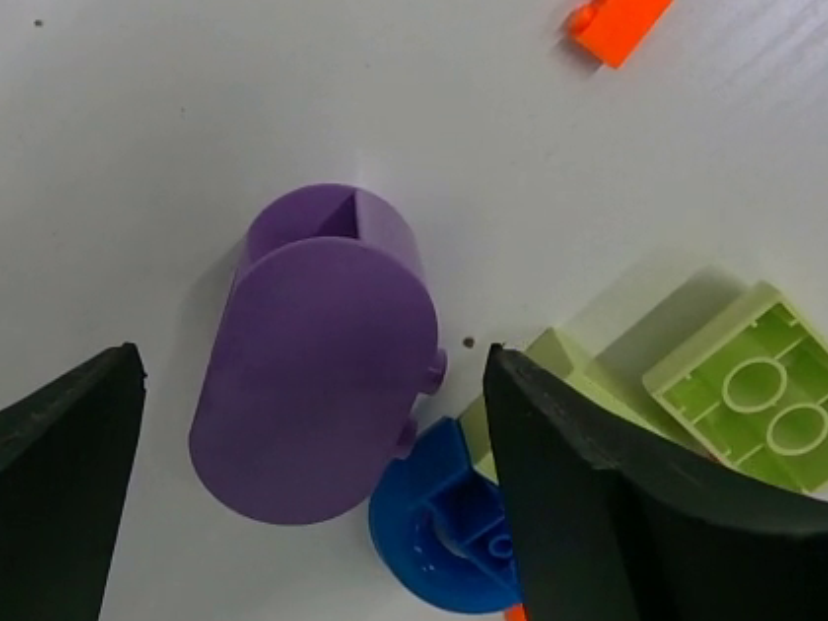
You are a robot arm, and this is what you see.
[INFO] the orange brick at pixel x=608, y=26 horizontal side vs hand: Right.
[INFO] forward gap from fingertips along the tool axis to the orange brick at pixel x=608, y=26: 4.2 cm.
